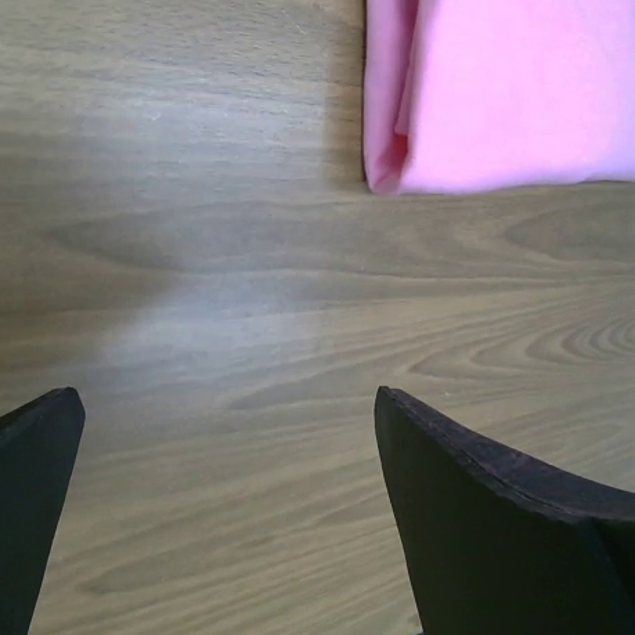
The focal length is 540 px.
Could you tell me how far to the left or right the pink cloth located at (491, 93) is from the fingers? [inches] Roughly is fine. right: 4
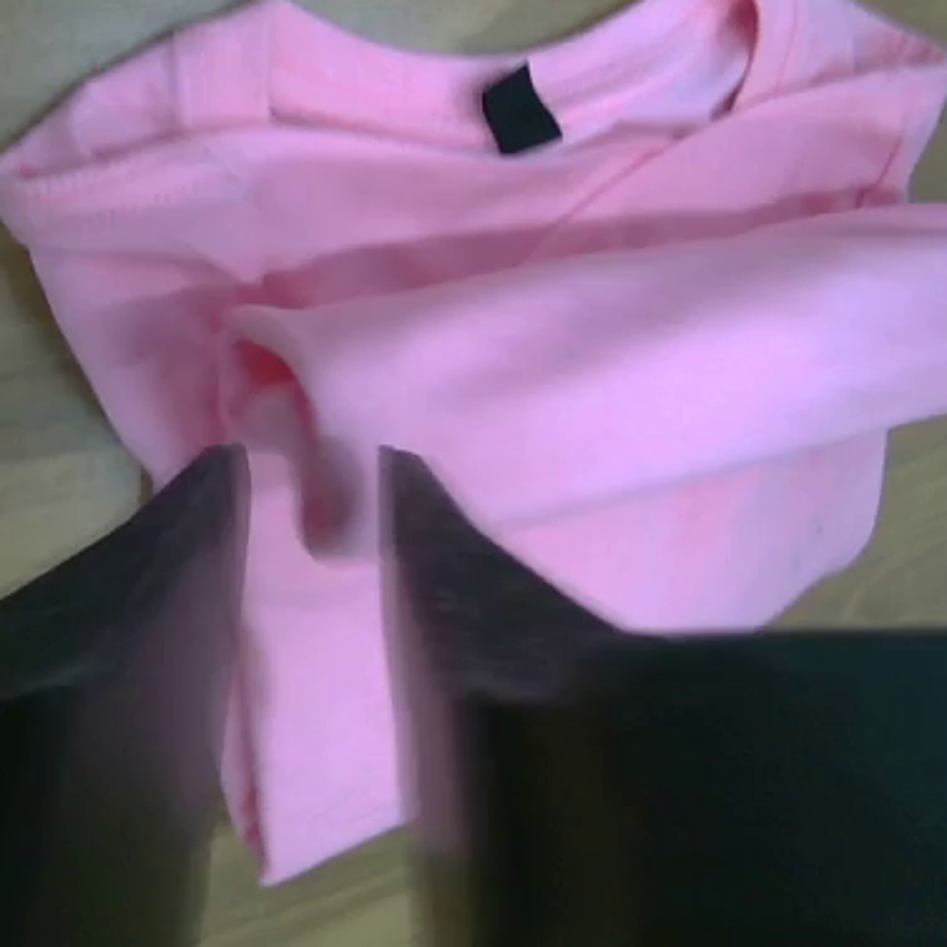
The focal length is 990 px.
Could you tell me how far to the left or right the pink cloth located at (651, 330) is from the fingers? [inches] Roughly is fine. right: 3
